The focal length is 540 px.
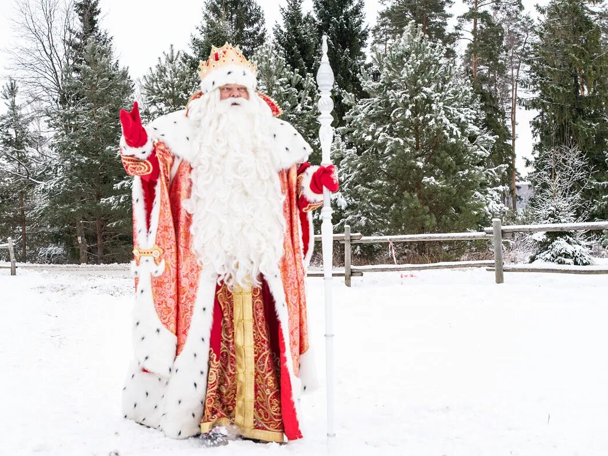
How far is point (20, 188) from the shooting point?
69.5ft

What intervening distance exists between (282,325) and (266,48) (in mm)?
14219

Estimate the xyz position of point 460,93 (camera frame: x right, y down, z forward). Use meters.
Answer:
(4.29, -3.70, 15.02)

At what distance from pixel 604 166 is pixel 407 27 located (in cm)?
1076

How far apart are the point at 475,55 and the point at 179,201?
21.5m

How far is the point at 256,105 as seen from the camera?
3.72 meters

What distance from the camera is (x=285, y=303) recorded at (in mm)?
3553

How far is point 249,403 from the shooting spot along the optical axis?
11.3ft

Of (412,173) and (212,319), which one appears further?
(412,173)

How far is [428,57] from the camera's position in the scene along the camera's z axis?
14.4 m

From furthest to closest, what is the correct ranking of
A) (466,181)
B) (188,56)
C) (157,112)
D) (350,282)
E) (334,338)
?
1. (188,56)
2. (157,112)
3. (466,181)
4. (350,282)
5. (334,338)

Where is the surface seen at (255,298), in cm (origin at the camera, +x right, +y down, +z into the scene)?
(-32, 47, 357)

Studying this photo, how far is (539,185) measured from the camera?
861 inches

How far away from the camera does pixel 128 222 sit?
19.4 metres

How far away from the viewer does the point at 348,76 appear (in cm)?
1971

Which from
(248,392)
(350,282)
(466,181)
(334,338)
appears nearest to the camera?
(248,392)

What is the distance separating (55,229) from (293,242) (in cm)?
2059

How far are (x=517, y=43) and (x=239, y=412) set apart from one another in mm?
25999

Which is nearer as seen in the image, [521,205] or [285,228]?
[285,228]

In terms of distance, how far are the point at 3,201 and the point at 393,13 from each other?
18.1 metres

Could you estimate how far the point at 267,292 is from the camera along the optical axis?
3600 mm

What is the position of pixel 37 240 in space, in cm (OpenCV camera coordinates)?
(-1148, 53, 2298)

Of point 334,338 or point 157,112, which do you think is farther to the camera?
point 157,112
